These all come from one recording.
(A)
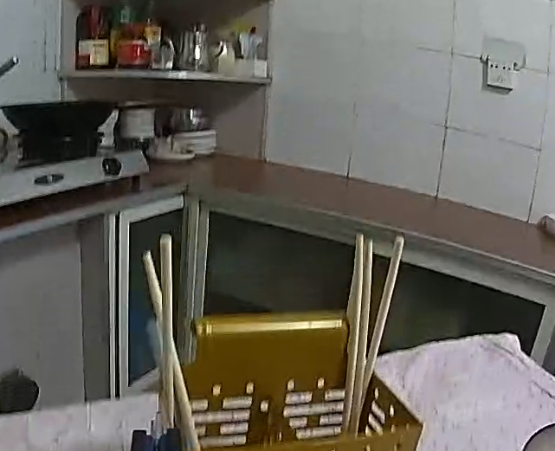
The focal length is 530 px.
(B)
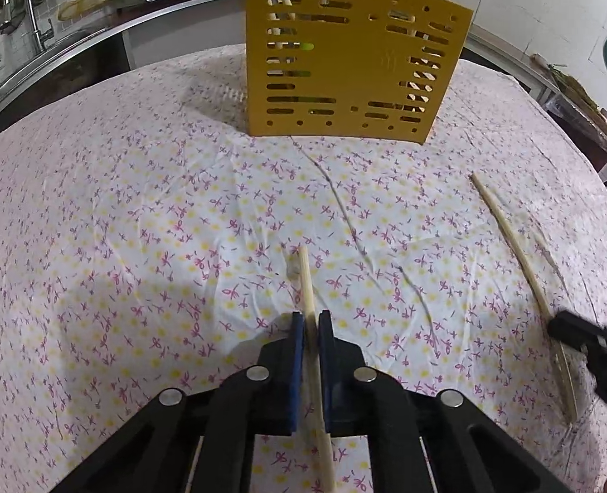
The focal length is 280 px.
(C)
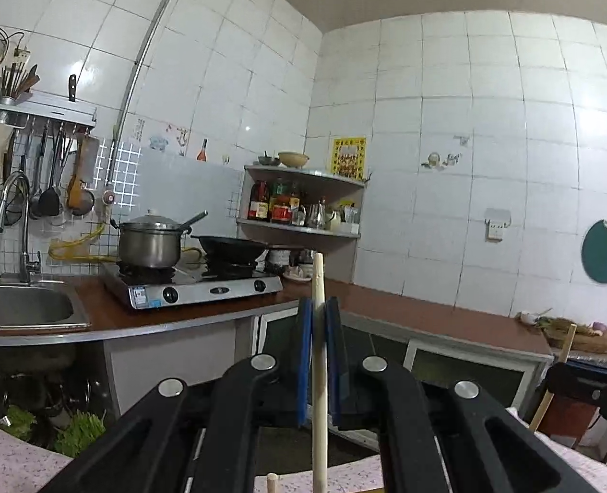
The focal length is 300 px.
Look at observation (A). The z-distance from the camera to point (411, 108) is six feet.
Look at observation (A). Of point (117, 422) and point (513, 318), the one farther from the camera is point (513, 318).
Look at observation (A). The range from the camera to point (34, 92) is five feet.
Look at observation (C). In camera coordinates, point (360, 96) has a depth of six feet.
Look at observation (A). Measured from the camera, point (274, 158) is seven feet away.
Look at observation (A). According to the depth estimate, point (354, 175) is six feet from the camera.
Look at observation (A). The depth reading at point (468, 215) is five feet.
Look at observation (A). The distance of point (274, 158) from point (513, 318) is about four feet.
